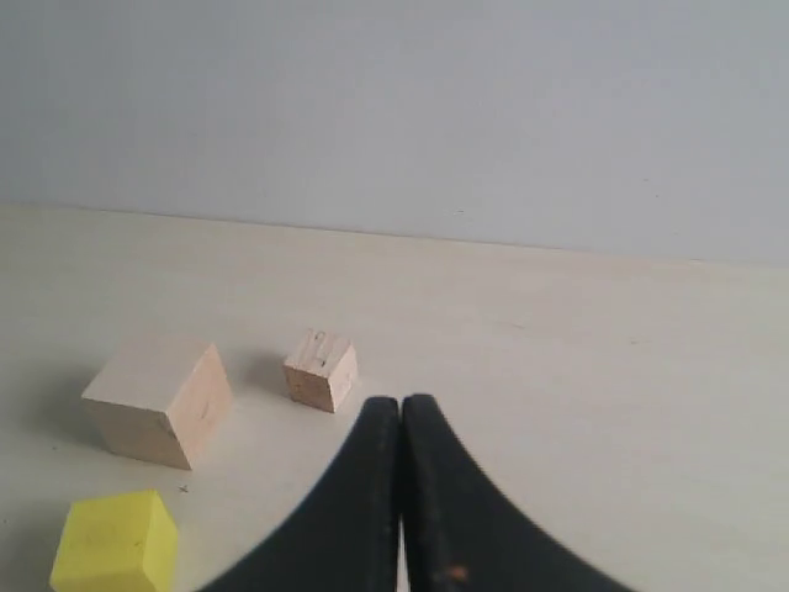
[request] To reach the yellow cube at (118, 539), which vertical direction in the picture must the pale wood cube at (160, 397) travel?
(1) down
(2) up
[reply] 1
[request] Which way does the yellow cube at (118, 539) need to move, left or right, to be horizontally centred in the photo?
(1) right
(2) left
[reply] 1
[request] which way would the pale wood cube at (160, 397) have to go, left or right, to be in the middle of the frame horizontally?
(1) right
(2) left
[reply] 1
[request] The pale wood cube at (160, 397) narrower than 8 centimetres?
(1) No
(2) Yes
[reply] 1
